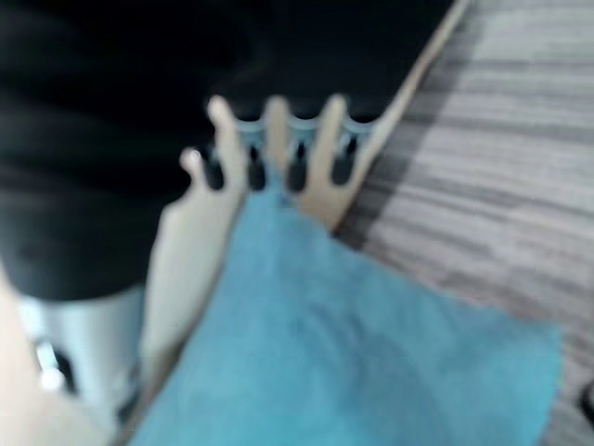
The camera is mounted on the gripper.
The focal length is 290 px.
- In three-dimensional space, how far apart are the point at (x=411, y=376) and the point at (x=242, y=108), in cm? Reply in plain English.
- The point at (x=411, y=376) and the point at (x=242, y=108) are 25.4cm apart.
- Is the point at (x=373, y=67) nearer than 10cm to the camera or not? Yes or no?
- Yes
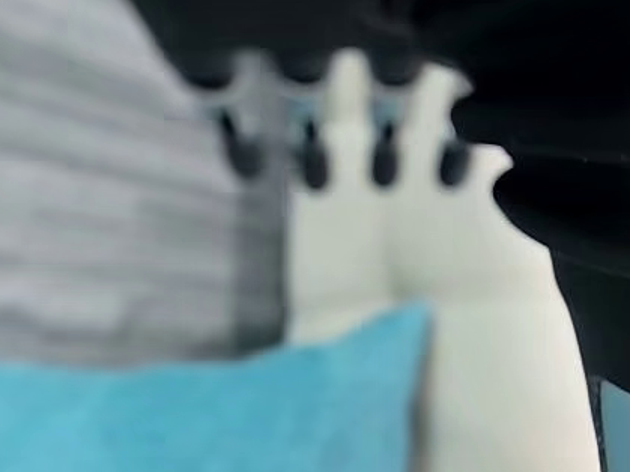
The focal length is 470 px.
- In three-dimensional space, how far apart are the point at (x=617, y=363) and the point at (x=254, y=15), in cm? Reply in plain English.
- The point at (x=617, y=363) and the point at (x=254, y=15) are 9.4cm apart.
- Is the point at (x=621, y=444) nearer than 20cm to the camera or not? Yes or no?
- Yes
